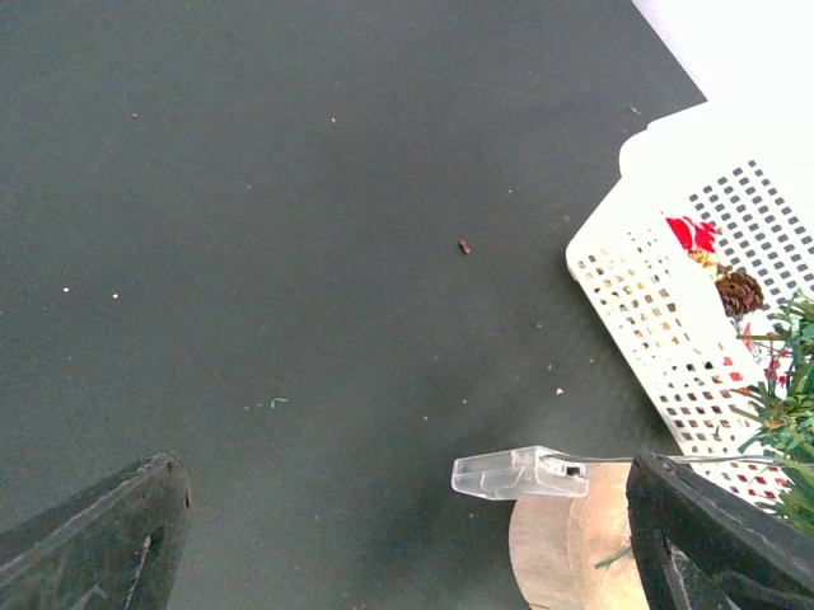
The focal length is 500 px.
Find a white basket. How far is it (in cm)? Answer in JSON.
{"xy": [733, 170], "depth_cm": 45.9}
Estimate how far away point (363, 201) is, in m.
0.331
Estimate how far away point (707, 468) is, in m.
0.359
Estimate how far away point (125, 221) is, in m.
0.259
